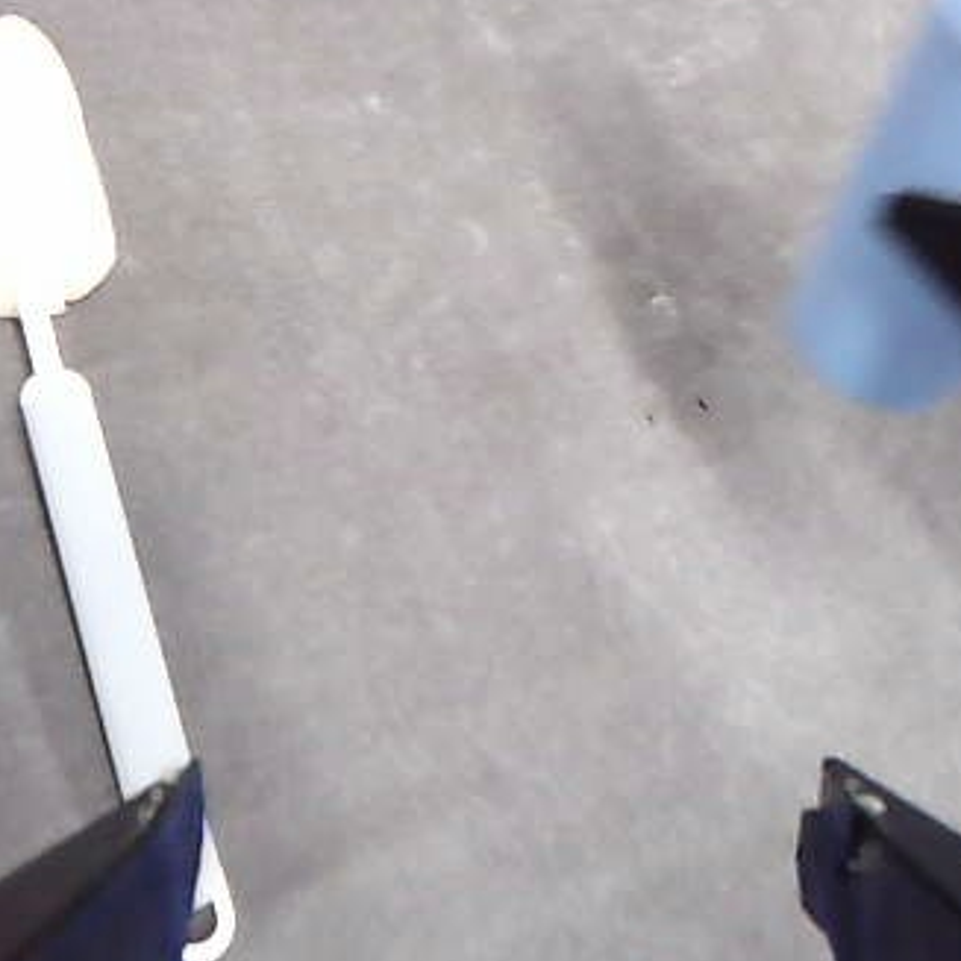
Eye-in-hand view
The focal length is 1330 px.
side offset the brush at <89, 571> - Left: 11.2cm
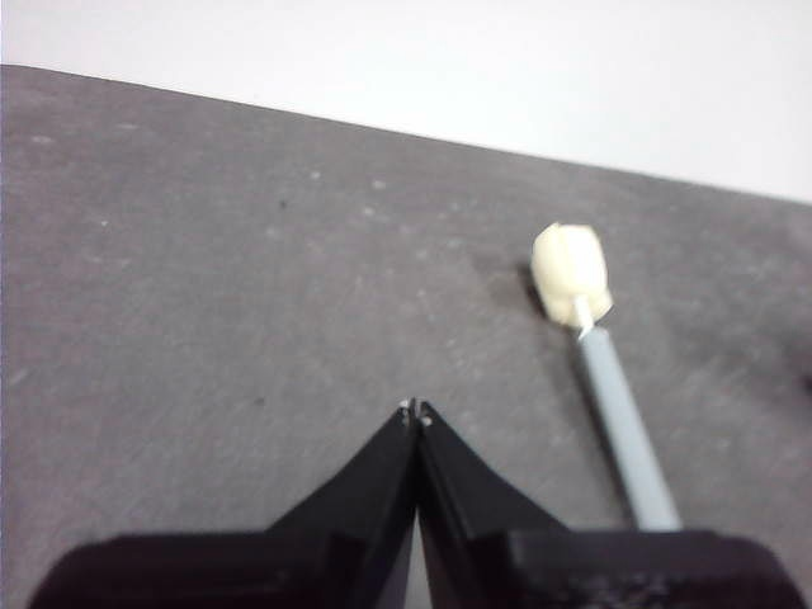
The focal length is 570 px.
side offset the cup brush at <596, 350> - Right: 11.7cm
